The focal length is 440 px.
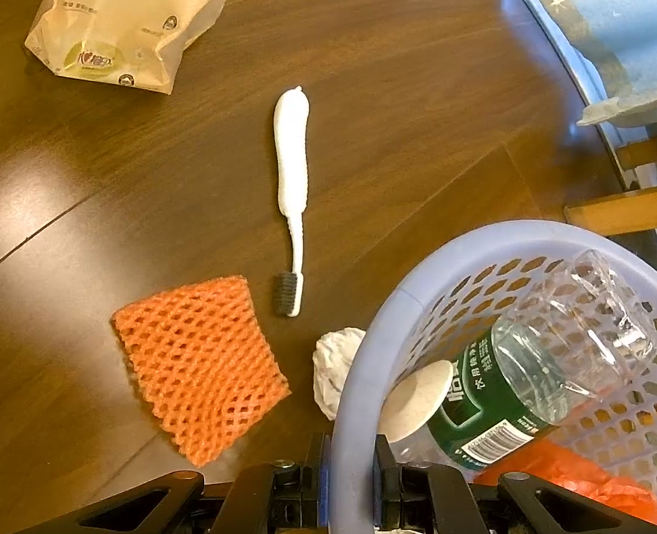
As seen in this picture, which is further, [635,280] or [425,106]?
[425,106]

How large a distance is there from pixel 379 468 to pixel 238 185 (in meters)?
0.242

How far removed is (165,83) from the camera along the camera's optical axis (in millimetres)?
272

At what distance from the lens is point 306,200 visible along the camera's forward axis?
32.2cm

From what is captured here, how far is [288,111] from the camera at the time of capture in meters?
0.327

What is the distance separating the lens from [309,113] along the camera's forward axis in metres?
0.350

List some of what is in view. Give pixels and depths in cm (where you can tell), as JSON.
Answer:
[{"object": "lilac basket", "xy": [366, 356]}, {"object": "clear bottle", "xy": [528, 372]}, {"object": "bag", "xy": [128, 14], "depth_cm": 22.8}]

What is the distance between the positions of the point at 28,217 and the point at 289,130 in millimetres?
190

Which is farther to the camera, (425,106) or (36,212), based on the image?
(425,106)

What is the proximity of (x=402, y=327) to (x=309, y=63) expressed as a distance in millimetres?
306

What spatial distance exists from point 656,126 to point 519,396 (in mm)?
812

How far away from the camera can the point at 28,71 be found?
23.4 centimetres

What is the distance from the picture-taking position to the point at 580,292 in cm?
18.4

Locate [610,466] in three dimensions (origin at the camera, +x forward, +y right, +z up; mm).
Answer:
(212, 171, -114)

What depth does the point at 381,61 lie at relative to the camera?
0.411 meters

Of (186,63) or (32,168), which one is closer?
(32,168)

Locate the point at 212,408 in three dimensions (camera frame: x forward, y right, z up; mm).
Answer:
(246, -68, -80)

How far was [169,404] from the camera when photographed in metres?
0.227
